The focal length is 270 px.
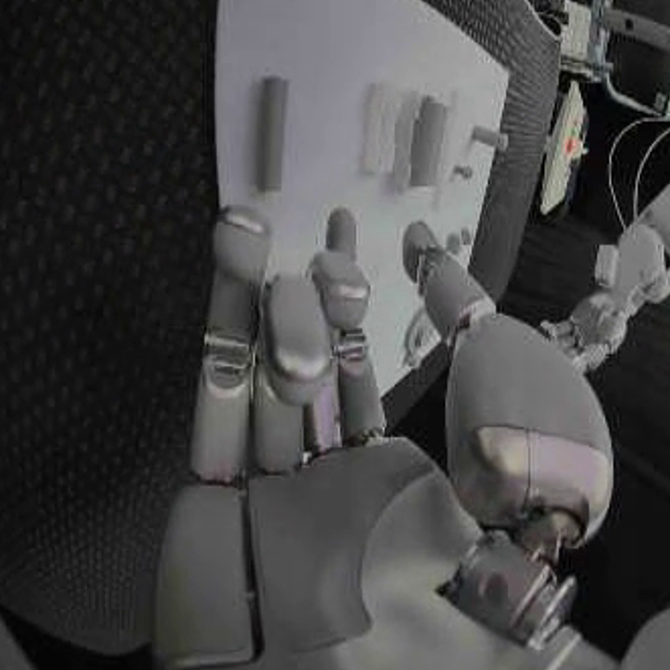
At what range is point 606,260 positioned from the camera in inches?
10.10

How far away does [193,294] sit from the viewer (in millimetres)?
158

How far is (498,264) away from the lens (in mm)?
553

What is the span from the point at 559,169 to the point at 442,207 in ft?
5.038

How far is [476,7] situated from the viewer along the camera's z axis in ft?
0.544

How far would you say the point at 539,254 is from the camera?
155.9 cm

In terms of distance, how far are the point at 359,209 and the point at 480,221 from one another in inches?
11.19

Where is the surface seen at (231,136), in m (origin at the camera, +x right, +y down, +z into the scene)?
(-0.058, -0.081, 0.124)

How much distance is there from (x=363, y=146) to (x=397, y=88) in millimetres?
48

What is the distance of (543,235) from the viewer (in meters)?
1.703

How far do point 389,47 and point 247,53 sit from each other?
10.5 cm

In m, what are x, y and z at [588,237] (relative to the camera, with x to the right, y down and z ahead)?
(2.317, -0.652, 1.700)

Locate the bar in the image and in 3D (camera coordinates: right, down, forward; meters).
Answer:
(274, 134), at (-0.034, -0.081, 0.123)

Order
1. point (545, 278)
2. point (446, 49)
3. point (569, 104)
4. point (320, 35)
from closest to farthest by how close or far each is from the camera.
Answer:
point (320, 35) < point (446, 49) < point (569, 104) < point (545, 278)

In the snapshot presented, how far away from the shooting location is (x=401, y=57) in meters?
0.153

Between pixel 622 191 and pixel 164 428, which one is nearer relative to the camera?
pixel 164 428

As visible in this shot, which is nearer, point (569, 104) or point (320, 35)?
point (320, 35)

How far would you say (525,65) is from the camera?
264 millimetres
